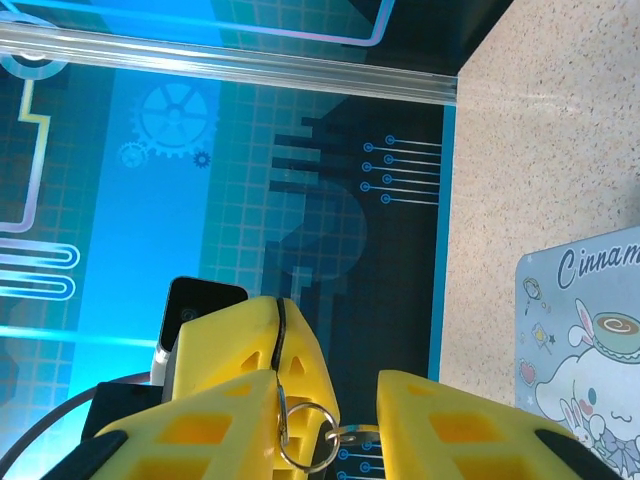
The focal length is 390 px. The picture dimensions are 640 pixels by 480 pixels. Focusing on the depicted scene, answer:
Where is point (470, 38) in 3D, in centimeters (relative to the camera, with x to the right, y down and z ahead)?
(22.9, -31.6, 59.6)

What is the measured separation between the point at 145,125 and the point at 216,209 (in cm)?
19.8

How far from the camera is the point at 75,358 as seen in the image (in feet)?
2.121

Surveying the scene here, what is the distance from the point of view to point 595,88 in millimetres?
323

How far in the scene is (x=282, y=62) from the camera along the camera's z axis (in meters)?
0.690

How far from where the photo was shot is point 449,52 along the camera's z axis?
63.5 centimetres

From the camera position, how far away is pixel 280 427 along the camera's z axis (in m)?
0.096

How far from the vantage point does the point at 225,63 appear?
688mm

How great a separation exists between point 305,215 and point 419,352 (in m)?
0.314

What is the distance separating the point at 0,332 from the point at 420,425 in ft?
2.631

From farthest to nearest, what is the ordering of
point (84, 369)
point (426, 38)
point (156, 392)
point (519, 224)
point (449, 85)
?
1. point (449, 85)
2. point (84, 369)
3. point (426, 38)
4. point (519, 224)
5. point (156, 392)

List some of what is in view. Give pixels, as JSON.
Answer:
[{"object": "small key ring", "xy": [305, 445]}]

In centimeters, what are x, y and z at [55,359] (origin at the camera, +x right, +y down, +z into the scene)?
(-44.2, 19.2, 64.4)

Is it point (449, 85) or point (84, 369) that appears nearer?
point (84, 369)

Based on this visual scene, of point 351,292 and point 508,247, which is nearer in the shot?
point 508,247

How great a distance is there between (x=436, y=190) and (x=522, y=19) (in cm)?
31.0

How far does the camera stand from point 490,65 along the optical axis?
52.9cm

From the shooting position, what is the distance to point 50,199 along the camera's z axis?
66.9 centimetres
